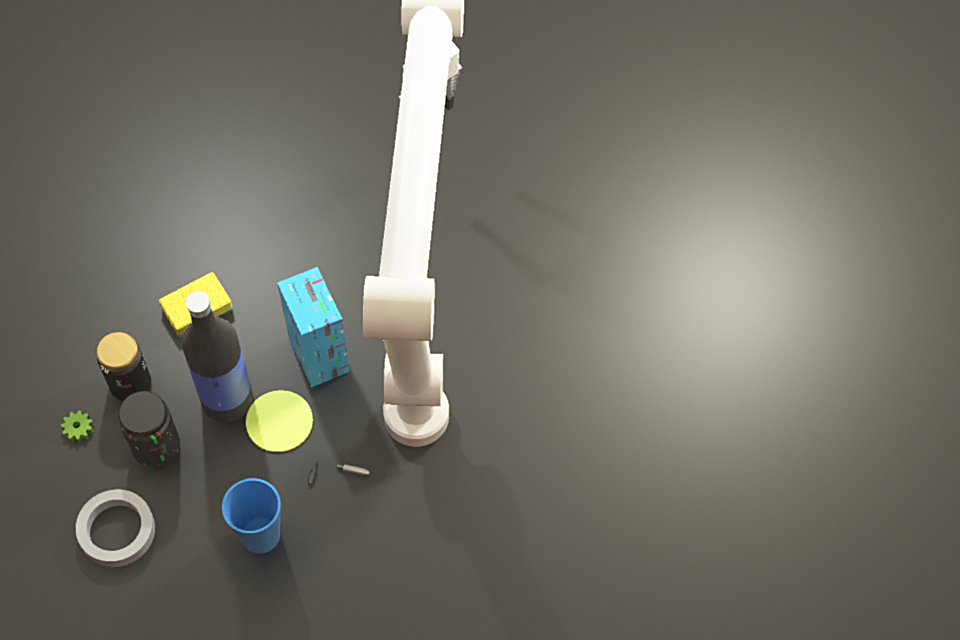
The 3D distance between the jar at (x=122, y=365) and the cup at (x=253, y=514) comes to 28 cm.
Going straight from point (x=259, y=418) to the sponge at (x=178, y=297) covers 22 cm.
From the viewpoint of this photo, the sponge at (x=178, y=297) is 253 cm away.
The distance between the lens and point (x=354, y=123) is 271 cm.
